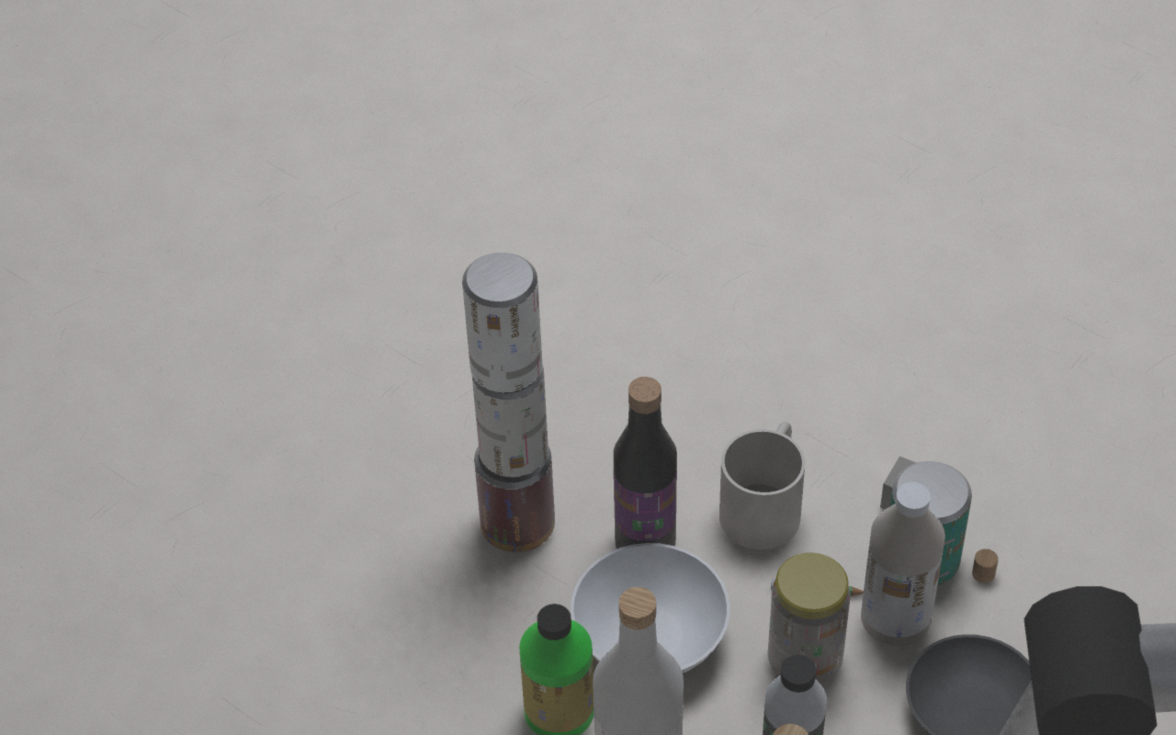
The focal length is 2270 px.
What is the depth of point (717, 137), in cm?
259.9
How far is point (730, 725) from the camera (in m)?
2.09
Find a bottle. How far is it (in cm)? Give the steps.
Position in the image: (902, 569)
Endpoints: (868, 559), (939, 568)
Size in the image = √((939 - 868)² + (568 - 559)²) = 72 px
Actual size ≈ 6.5 cm
Distance from the camera = focal length · actual size / size in the image = 2270 · 6.5 / 72 = 204.9 cm
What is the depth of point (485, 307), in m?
1.97
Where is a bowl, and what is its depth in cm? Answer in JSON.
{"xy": [966, 684], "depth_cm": 210.9}
